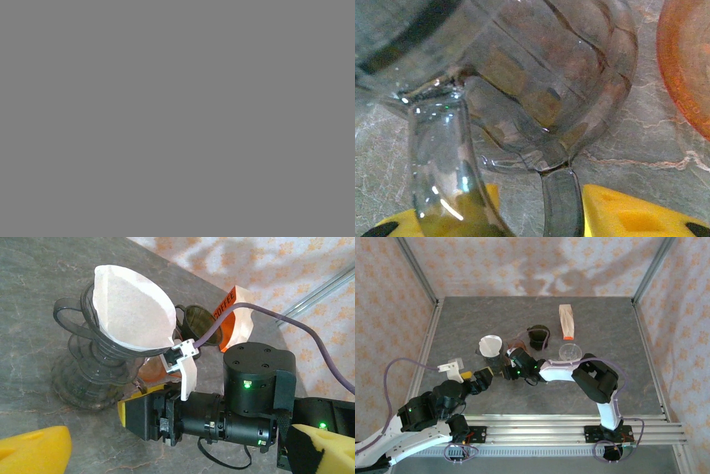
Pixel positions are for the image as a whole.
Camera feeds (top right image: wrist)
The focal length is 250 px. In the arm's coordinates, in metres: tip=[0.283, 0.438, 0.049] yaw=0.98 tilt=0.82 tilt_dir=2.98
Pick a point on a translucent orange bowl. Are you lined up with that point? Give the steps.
Translucent orange bowl: at (708, 48)
Where the gripper would land if lowered straight down: (549, 194)
Error right in the picture ~ 0.068 m
Error up in the picture ~ 0.061 m
Picture right, in the arm's axes = (cos(yaw), sin(yaw)) = (cos(0.98), sin(0.98)) = (0.557, 0.830)
Picture up, in the arm's axes = (-sin(yaw), cos(yaw)) = (-0.830, 0.557)
Move = error right * picture right + error up * picture up = 0.068 * (0.557, 0.830) + 0.061 * (-0.830, 0.557) = (-0.013, 0.090) m
Target = tip + move = (0.283, 0.438) + (-0.013, 0.090) = (0.270, 0.528) m
Length of the move = sqrt((-0.013)**2 + 0.090**2) = 0.091 m
Lined up (within 0.02 m)? 0.091 >= 0.02, so no
